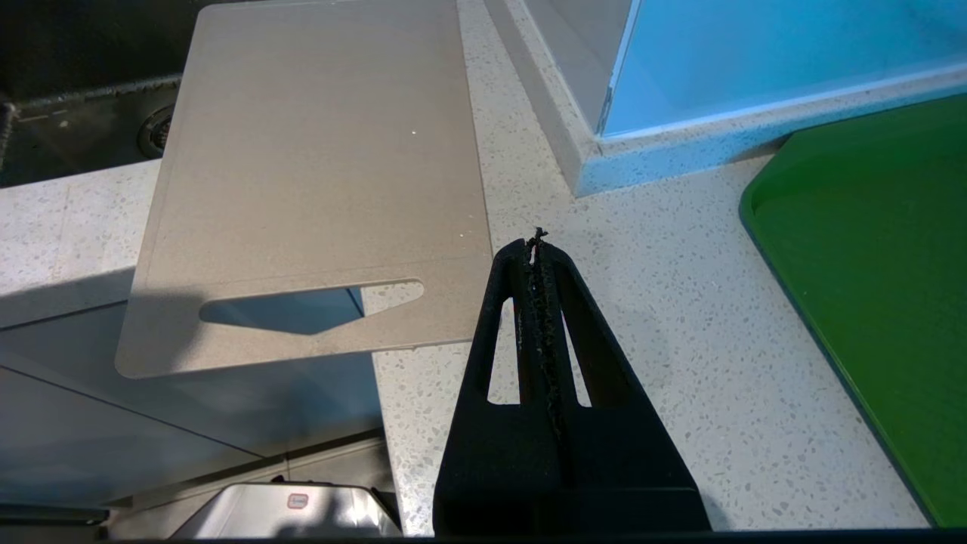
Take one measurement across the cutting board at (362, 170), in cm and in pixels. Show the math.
True span ~ 25.8 cm
Edges: (154, 194), (479, 158)
Span in pixels = sqrt((479 - 154)**2 + (194 - 158)**2) = 327 px
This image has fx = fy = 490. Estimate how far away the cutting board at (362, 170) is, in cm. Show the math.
Distance from the camera = focal length * true span / span in pixels = 490 * 25.8 / 327 = 38.7 cm
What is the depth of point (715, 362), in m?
0.319
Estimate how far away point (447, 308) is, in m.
0.334
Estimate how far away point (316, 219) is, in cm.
36.7
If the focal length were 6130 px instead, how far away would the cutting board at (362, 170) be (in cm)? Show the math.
Distance from the camera = focal length * true span / span in pixels = 6130 * 25.8 / 327 = 483.7 cm
